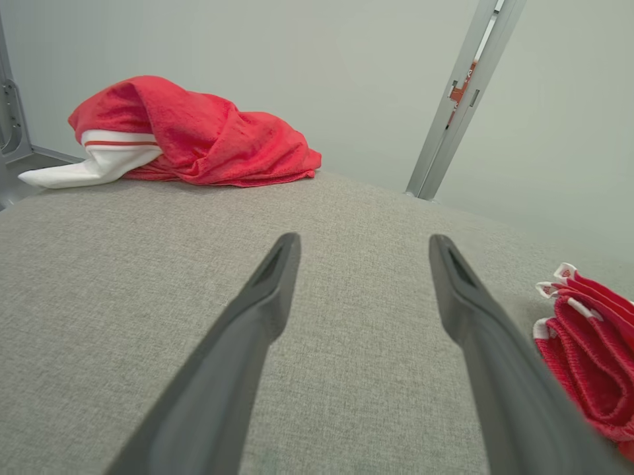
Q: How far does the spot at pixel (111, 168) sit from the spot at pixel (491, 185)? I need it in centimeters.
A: Around 72 centimeters.
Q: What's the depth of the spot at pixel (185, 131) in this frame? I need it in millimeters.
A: Around 306 millimeters.
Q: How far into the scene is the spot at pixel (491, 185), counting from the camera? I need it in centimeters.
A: Around 71 centimeters.
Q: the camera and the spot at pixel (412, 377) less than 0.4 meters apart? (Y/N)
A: Y.
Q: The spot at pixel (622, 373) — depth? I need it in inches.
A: Around 7 inches.
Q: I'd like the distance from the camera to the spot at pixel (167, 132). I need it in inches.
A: Around 12 inches.
